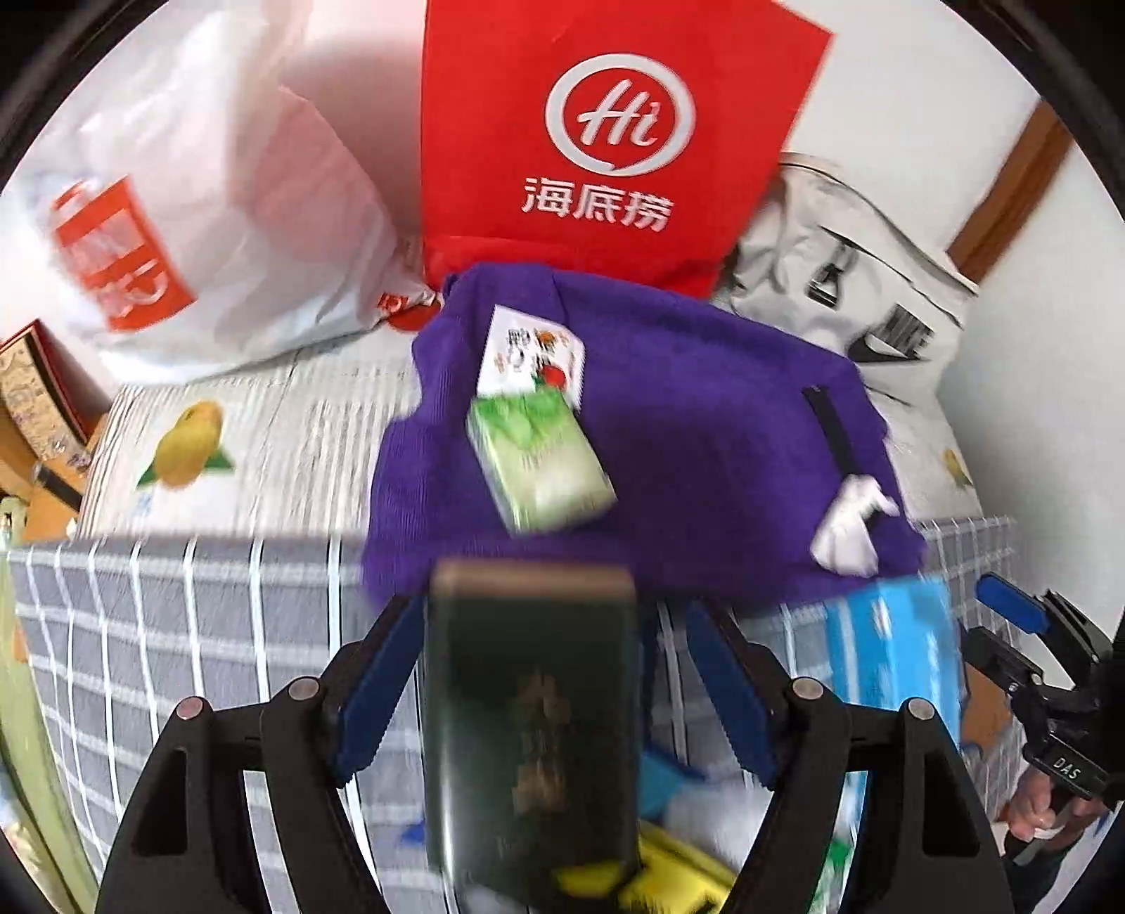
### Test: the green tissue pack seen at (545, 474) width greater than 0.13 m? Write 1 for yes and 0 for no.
0

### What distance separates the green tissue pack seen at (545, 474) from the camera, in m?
0.209 m

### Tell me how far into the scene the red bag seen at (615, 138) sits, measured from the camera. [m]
0.189 m

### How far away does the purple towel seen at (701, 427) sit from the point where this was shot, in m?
0.280 m

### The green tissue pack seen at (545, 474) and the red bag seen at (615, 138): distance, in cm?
20.3 cm

